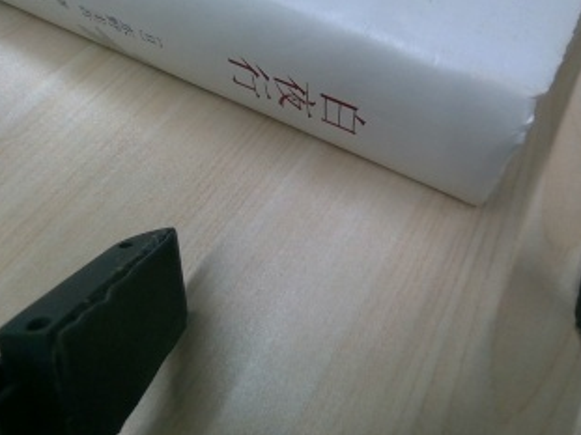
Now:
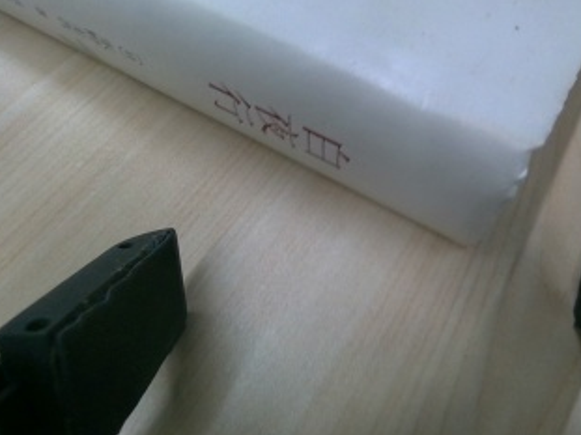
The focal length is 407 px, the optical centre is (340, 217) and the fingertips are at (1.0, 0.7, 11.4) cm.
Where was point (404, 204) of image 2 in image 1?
[413, 167]
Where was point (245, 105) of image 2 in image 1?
[264, 77]
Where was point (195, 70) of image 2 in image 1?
[216, 45]
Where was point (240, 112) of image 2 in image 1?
[258, 86]
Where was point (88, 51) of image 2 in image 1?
[105, 39]
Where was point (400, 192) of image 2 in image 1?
[410, 154]
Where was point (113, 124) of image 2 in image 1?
[125, 112]
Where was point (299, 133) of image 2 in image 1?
[316, 101]
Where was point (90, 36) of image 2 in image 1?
[111, 22]
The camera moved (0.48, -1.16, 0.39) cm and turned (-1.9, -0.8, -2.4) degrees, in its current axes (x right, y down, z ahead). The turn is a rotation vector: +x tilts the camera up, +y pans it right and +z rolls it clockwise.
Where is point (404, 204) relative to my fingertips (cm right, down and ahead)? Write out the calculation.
Same point in image 1: (413, 167)
Lens distortion: small
Without the rotation = (413, 167) rotated by (1.9, 0.8, 2.4) degrees = (422, 156)
Shift in y = 156 - 204 = -48 px
Pixels from centre = 156 - 217 = -61 px
Depth = (focal length * move down - pixels from centre * move ahead) / shift = (407 * (-1.16) - (-61) * 0.39) / (-48) = (-472.12 - (-23.79)) / (-48) = -448.33 / (-48) = 9.3 cm
Right of the camera = (x - centre x) * depth / focal length = (404 - 340) * 9.3 / 407 = 1.5 cm
Down from the camera = (y - centre y) * depth / focal length = (204 - 217) * 9.3 / 407 = -0.3 cm
From the fingertips = (right, down, depth) - fingertips = (1.5, -0.3, 9.3) - (1.0, 0.7, 11.4) = (0.5, -1.0, -2.1) cm
Would closing now pinch that exact spot? maybe
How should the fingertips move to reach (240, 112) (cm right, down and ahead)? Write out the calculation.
Same point in image 1: (258, 86)
Lens distortion: small
Without the rotation = (258, 86) rotated by (1.9, 0.8, 2.4) degrees = (269, 68)
Shift in y = 68 - 112 = -44 px
Pixels from centre = 68 - 217 = -149 px
Depth = (focal length * move down - pixels from centre * move ahead) / shift = (407 * (-1.16) - (-149) * 0.39) / (-44) = (-472.12 - (-58.11)) / (-44) = -414.01 / (-44) = 9.4 cm
Right of the camera = (x - centre x) * depth / focal length = (240 - 340) * 9.4 / 407 = -2.3 cm
Down from the camera = (y - centre y) * depth / focal length = (112 - 217) * 9.4 / 407 = -2.4 cm
From the fingertips = (right, down, depth) - fingertips = (-2.3, -2.4, 9.4) - (1.0, 0.7, 11.4) = (-3.3, -3.1, -2.0) cm
Would closing now pinch that exact spot? no
